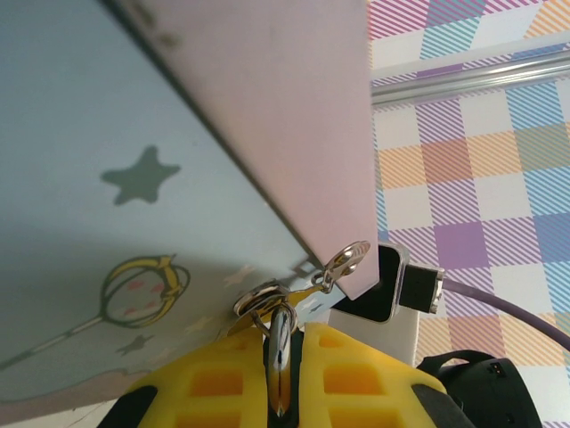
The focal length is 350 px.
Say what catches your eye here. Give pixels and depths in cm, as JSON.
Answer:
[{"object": "silvery shackle", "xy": [279, 357], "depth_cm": 6.8}]

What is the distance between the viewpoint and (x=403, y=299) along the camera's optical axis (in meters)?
0.19

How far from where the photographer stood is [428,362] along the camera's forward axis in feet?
0.81

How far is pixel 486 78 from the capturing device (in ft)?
2.29

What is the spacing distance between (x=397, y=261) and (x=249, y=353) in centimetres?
12.9

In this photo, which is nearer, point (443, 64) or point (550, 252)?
point (550, 252)

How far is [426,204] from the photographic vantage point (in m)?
0.71

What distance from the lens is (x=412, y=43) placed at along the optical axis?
623 millimetres

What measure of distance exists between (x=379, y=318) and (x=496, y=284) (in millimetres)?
583

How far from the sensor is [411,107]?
2.491 feet

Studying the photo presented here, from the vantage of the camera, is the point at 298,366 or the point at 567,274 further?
the point at 567,274

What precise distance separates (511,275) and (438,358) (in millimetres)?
505

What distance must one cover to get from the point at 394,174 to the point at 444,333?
1.076 feet

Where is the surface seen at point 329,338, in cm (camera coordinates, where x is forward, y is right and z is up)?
(8.2, 1.2, -2.9)

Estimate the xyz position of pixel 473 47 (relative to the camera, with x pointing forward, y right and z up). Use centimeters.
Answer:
(64.3, 35.9, 31.1)

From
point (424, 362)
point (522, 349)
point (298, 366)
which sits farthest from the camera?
point (522, 349)

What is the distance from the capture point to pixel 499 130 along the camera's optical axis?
70.0cm

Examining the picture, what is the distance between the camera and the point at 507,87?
27.98 inches
